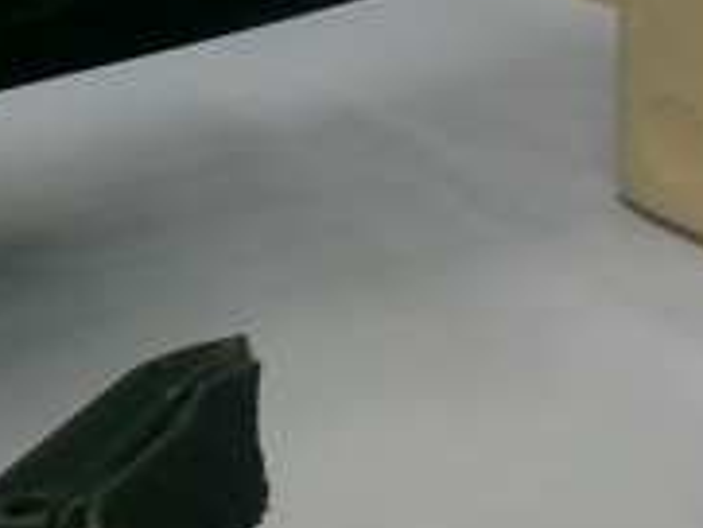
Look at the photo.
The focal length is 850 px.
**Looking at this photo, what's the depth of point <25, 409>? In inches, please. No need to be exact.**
12

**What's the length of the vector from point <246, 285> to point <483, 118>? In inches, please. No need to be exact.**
7

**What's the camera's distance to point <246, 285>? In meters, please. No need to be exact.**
0.34

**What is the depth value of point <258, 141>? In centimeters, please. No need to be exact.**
46

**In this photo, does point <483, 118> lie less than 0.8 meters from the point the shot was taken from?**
yes

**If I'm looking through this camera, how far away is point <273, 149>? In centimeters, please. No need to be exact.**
44

